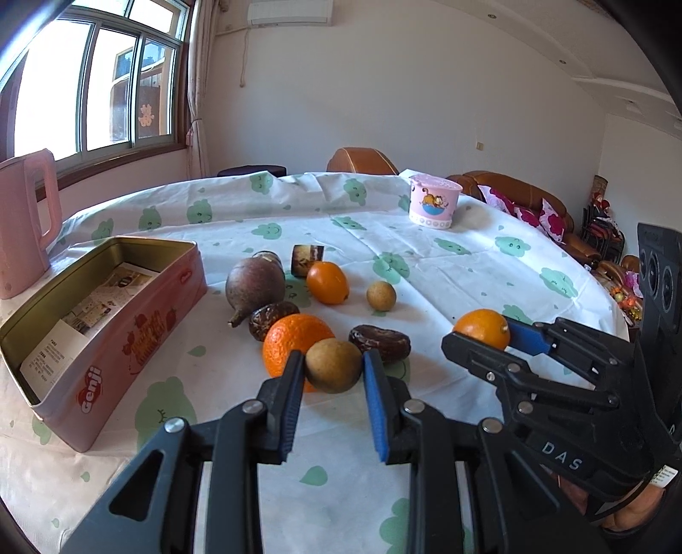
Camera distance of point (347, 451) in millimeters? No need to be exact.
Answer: 121 mm.
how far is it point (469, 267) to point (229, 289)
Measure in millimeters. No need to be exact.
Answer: 299 mm.
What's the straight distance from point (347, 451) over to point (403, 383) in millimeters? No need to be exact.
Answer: 58 mm.
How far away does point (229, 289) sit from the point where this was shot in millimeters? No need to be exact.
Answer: 183 mm.
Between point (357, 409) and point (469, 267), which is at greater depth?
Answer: Point (469, 267).
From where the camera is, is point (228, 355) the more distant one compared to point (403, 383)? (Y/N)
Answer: Y.
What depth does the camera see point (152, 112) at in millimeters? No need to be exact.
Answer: 1308 mm.
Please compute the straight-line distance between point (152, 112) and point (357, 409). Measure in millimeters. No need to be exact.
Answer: 2381 mm.
